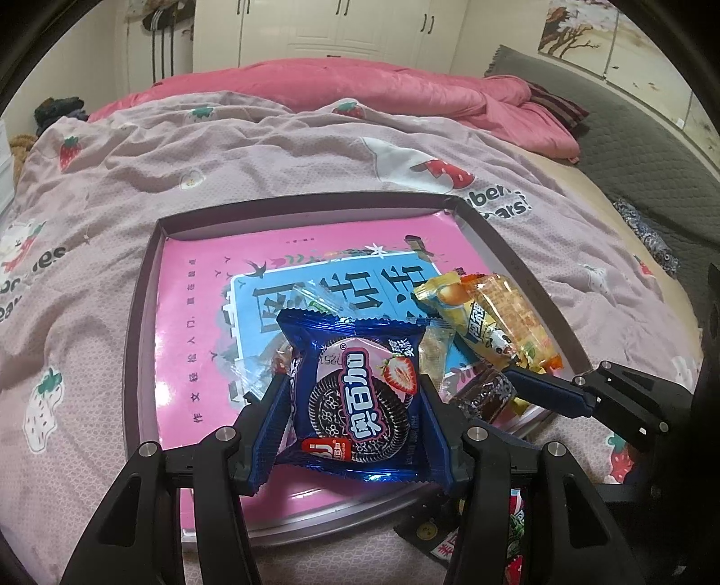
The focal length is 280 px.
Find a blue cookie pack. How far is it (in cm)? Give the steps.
Position in the image: (356, 407)
Edges: (290, 394), (415, 395)
Size in pixels = √((415 - 290)² + (395 - 394)²) = 125 px
True size ≈ 4.8 cm
Distance from the camera = focal length · true size / size in pixels = 280 · 4.8 / 125 = 10.8 cm
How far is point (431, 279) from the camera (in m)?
0.20
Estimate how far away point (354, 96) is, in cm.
48.3
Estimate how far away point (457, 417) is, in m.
0.09
